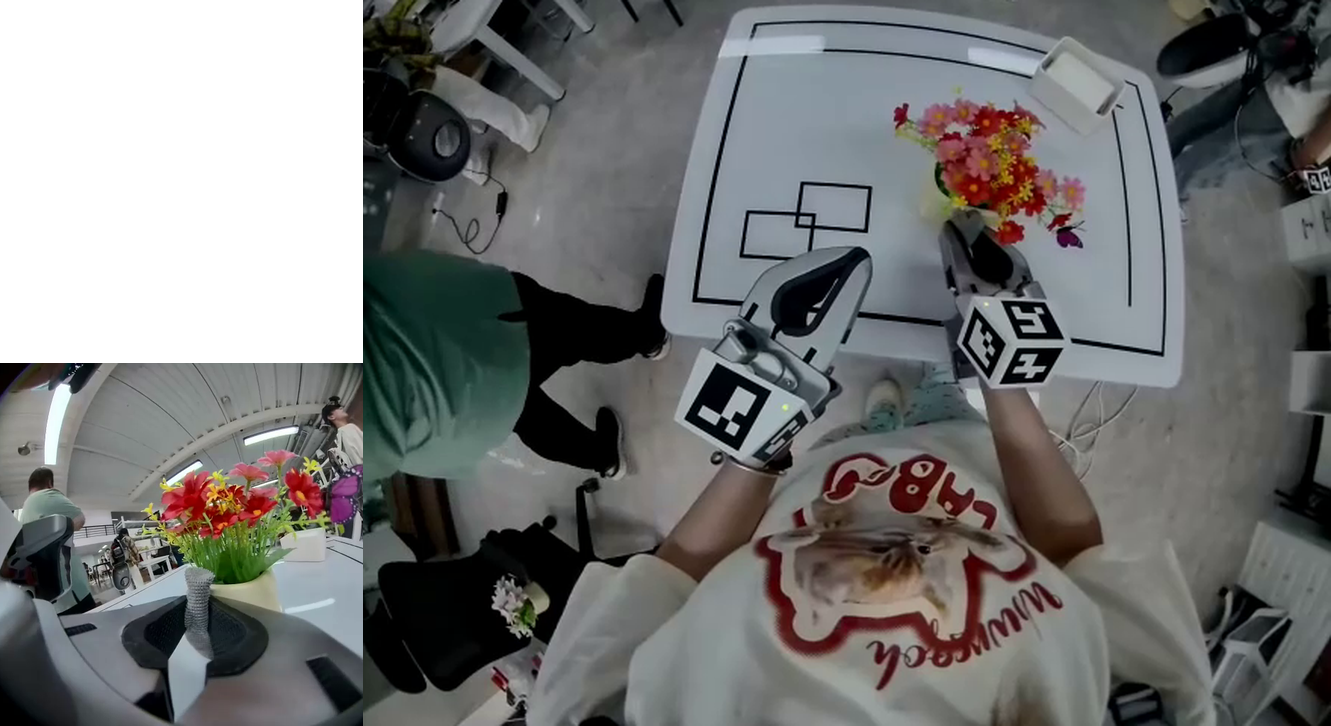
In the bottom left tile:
### In three-dimensional space, how far apart are pixel <182, 451> and pixel <126, 493>?
They're about 2.22 m apart.

### From the camera's viewpoint, is pixel <225, 465> closer in than pixel <182, 451>? (Y/N)
N

### Depth reading at pixel <126, 493>?
Its depth is about 3.17 m.

### Find the depth of pixel <108, 483>.
Around 2.45 m.

### Let me know the depth of pixel <205, 456>.
It's 2.24 m away.

### Is pixel <112, 458> further away from the camera than pixel <199, 455>? (Y/N)
N

